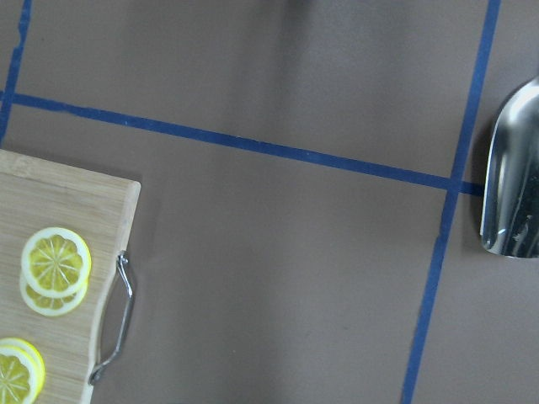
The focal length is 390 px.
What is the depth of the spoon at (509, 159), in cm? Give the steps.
True size ≈ 12.7 cm
Endpoints: (509, 98), (509, 256)
Size in pixels = 256 − 98 = 158 px
Depth = focal length × true size / size in pixels = 390 × 12.7 / 158 = 31.3 cm
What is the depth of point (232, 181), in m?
0.340
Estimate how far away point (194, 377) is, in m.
0.341
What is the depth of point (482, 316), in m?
0.327
